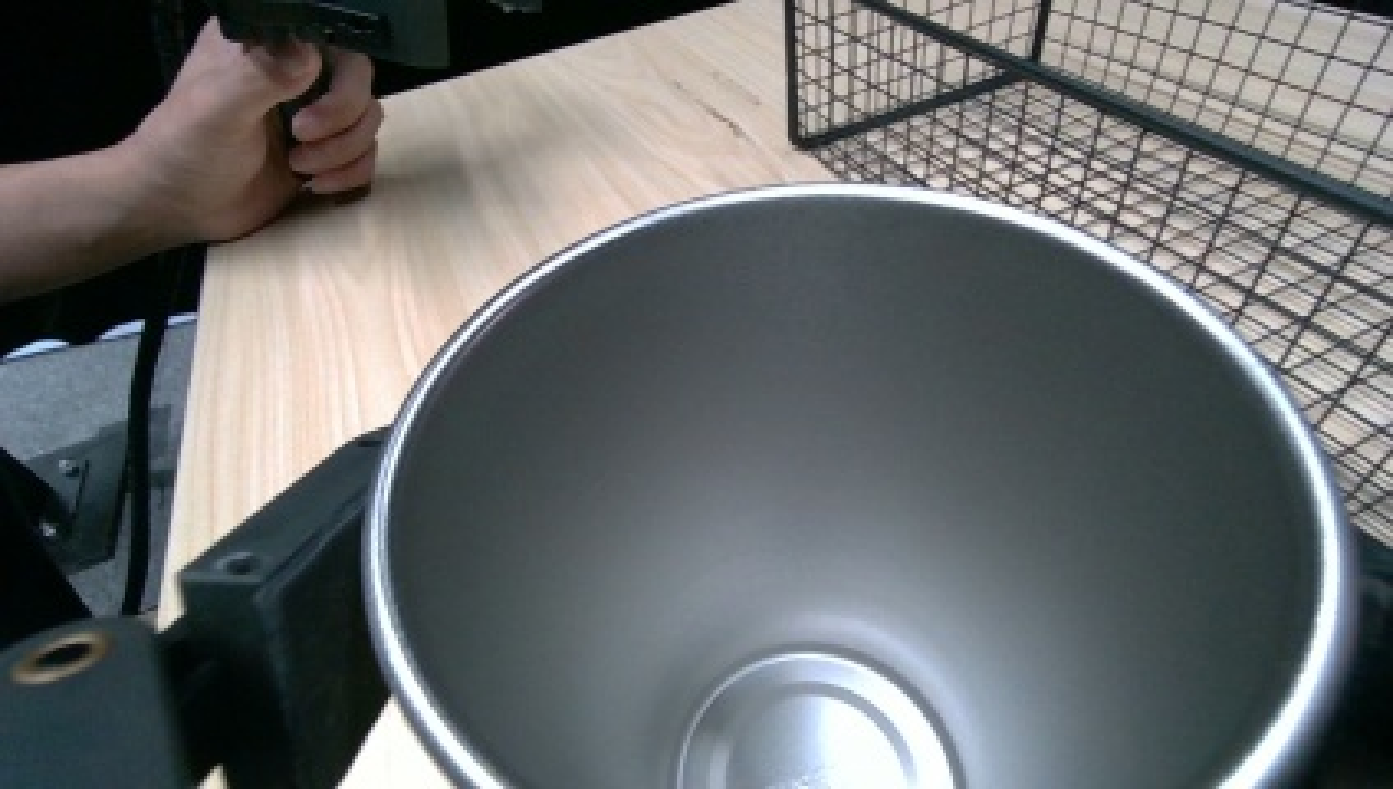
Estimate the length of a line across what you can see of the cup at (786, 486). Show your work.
Real span ≈ 7.4 cm
Edges: (372, 486), (1332, 486)
Apparent span = 1332 − 372 = 960 px
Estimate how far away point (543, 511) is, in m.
0.08
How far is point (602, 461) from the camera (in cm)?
8.9
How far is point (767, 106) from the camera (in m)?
0.39
